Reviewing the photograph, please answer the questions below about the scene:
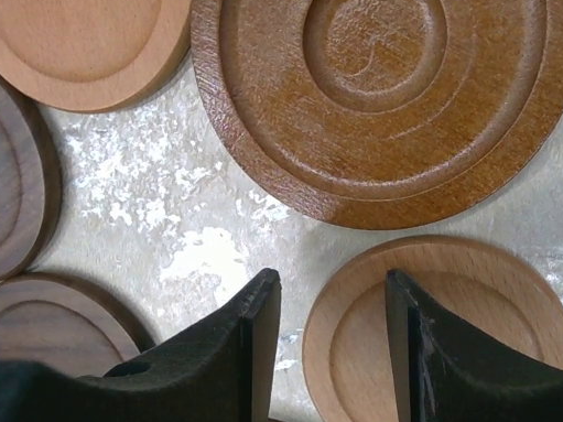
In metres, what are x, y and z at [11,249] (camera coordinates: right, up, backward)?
(-0.101, -0.015, -0.192)

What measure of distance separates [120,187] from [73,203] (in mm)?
22

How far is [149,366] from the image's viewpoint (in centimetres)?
7.7

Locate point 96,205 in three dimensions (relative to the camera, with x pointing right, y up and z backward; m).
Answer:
(-0.067, 0.002, -0.185)

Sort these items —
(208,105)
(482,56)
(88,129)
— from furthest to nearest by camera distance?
(88,129) > (208,105) > (482,56)

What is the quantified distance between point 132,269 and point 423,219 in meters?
0.111

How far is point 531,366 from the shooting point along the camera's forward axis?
70 mm

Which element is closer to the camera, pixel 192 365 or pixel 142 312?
pixel 192 365

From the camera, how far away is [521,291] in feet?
0.447

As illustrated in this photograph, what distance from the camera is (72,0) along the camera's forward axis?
0.164 metres

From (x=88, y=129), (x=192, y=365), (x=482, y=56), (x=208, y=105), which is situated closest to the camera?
(x=192, y=365)

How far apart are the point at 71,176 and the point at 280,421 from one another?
0.120 m

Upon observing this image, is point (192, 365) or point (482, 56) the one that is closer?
point (192, 365)

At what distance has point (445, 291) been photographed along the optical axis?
14.6 cm

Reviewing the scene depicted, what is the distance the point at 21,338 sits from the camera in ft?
0.664

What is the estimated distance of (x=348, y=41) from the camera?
139mm

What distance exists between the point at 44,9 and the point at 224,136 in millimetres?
75

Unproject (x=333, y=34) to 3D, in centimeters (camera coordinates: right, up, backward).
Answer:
(1.5, 5.1, -14.0)

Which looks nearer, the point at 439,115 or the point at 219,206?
the point at 439,115

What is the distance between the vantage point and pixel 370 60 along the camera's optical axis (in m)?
0.138

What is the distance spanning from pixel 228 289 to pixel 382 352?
59 mm

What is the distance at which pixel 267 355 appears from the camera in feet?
0.395

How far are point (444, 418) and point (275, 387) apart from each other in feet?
0.395
